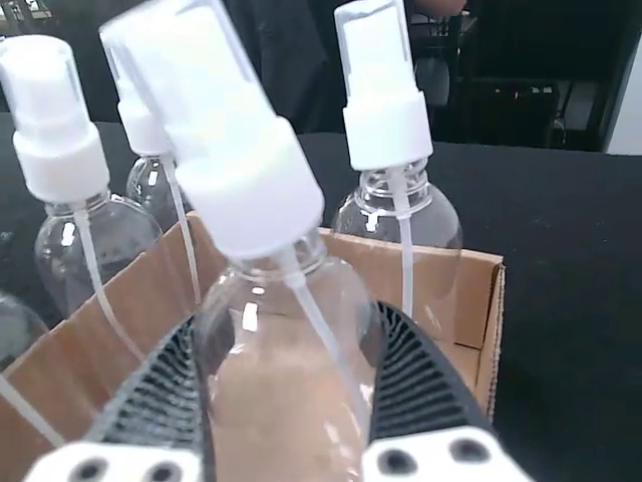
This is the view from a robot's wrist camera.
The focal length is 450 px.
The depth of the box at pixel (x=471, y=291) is 189 mm.
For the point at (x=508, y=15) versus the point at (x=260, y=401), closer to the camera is the point at (x=260, y=401).
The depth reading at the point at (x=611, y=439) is 167 mm.
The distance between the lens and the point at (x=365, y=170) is 129 mm.
